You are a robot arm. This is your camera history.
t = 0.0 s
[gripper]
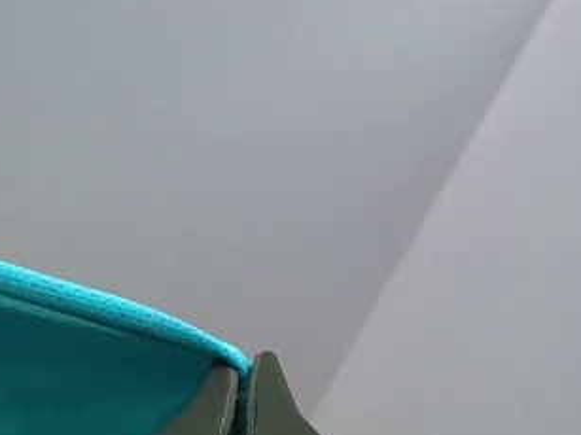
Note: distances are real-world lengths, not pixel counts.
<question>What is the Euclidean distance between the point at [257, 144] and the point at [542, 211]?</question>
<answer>27.8 cm</answer>
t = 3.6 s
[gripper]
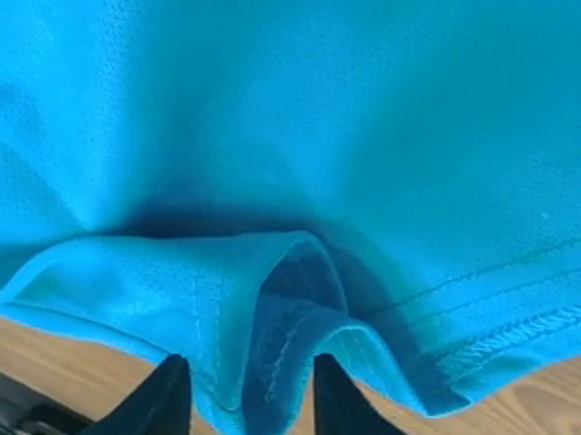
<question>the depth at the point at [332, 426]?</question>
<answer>10.1 cm</answer>
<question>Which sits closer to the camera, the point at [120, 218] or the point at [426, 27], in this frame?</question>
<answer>the point at [426, 27]</answer>
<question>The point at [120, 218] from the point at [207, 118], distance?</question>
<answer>4.0 cm</answer>
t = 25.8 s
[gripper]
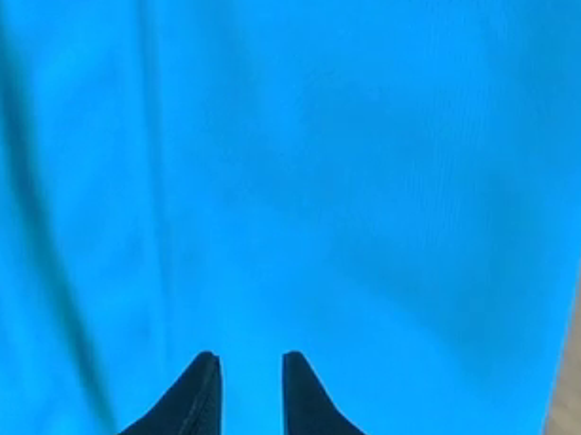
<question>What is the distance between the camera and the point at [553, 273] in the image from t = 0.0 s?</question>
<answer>70.1 cm</answer>
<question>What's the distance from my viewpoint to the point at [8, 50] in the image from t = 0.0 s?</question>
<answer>61.5 cm</answer>
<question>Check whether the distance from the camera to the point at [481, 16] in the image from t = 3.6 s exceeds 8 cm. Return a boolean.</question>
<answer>true</answer>
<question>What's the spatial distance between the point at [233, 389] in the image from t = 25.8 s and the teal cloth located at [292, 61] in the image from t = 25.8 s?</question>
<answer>8.5 cm</answer>
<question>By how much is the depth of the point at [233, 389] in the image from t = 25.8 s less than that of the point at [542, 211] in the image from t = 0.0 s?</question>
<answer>53.3 cm</answer>
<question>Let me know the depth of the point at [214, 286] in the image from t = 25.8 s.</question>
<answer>17.7 cm</answer>
